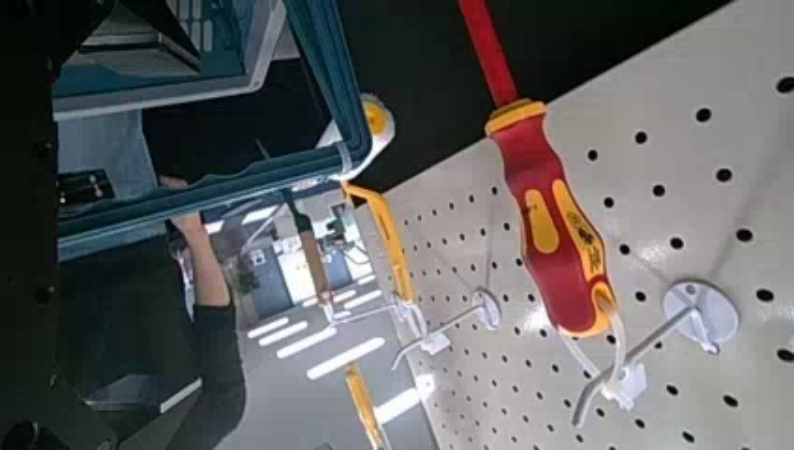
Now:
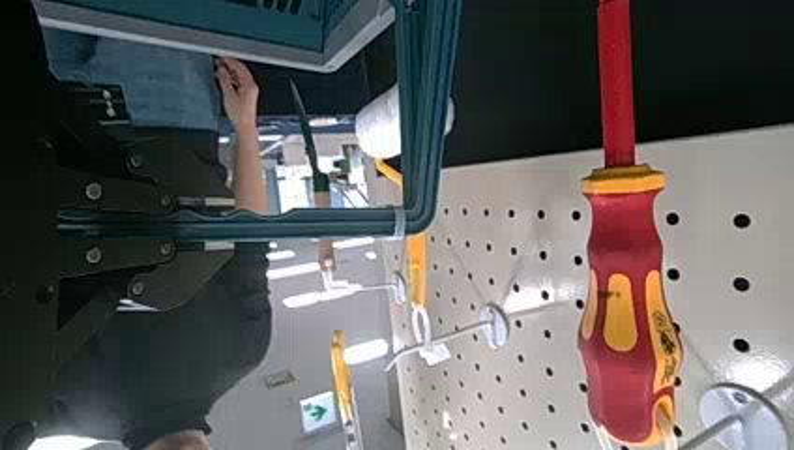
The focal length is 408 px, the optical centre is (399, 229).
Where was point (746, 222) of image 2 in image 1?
[644, 138]
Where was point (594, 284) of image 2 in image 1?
[517, 206]
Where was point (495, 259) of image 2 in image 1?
[470, 246]
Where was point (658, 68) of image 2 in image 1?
[545, 38]
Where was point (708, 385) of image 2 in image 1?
[665, 288]
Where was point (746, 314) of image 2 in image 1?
[670, 214]
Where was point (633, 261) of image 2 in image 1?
[538, 175]
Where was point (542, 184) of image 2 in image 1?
[487, 164]
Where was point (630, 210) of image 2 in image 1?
[522, 136]
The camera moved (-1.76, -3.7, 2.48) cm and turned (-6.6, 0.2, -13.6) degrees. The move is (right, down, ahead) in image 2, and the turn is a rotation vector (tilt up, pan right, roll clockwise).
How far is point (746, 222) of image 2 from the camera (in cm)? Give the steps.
Same point in image 1: (644, 138)
Lens distortion: small
With the camera's turn undone = (644, 138) rotated by (6.6, -0.2, 13.6) degrees = (668, 150)
Shift in x = 668 - 746 = -78 px
Pixels from centre = 668 - 399 = 269 px
Depth = (focal length * move right - pixels from centre * move ahead) / shift = (408 * (-1.76) - 269 * 2.48) / (-78) = (-718.08 - 667.12) / (-78) = -1385.2 / (-78) = 17.8 cm
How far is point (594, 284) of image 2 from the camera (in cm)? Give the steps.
Same point in image 1: (517, 206)
Lens distortion: small
With the camera's turn undone = (517, 206) rotated by (6.6, -0.2, 13.6) degrees = (524, 187)
Shift in y = 187 - 284 = -97 px
Pixels from centre = 187 - 229 = -42 px
Depth = (focal length * move down - pixels from centre * move ahead) / shift = (408 * (-3.7) - (-42) * 2.48) / (-97) = (-1509.6 - (-104.16)) / (-97) = -1405.44 / (-97) = 14.5 cm
